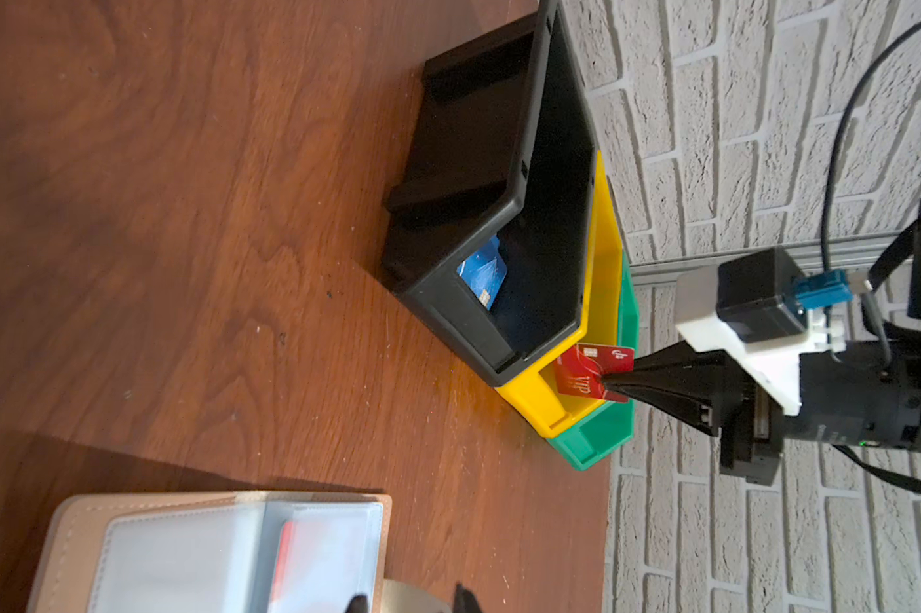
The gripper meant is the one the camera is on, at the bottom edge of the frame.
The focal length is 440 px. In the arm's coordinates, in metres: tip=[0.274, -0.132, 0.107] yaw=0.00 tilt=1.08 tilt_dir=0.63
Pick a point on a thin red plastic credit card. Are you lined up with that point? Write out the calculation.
Thin red plastic credit card: at (587, 375)
Where the gripper would land if lowered straight down: (180, 528)
Offset right in the image ≈ 0.297 m
Offset up in the image ≈ 0.052 m
Image right, in the arm's axes = (cos(yaw), sin(yaw)) = (cos(0.00), sin(0.00)) = (1.000, 0.000)
Image up, in the arm's axes = (-sin(yaw), cos(yaw)) = (0.000, 1.000)
Move = offset right × image right + offset up × image up = 0.297 × (1.000, 0.000) + 0.052 × (0.000, 1.000) = (0.297, 0.052) m
New position = tip + move = (0.274, -0.132) + (0.297, 0.052) = (0.571, -0.080) m
Length of the move = √(0.297² + 0.052²) = 0.302 m
Lined up (within 0.02 m)? 0.302 ≥ 0.02, so no
